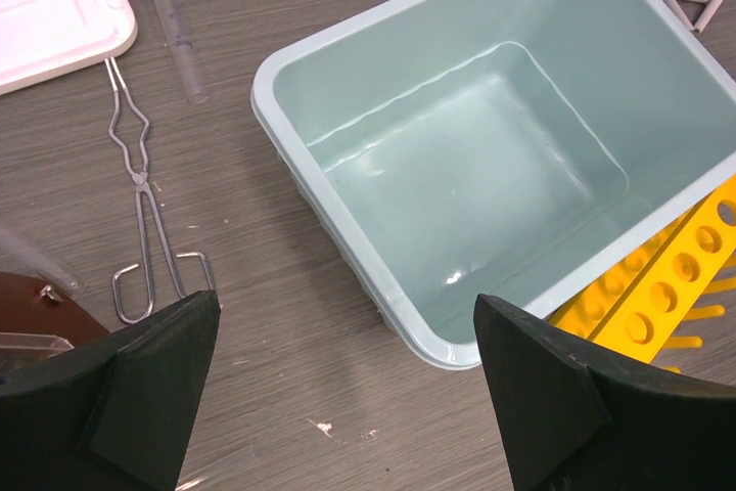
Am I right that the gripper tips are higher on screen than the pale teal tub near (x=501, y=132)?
no

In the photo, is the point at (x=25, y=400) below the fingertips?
yes

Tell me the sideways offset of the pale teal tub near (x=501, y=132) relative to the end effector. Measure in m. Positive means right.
0.150

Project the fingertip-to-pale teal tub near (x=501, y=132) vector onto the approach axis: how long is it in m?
0.281

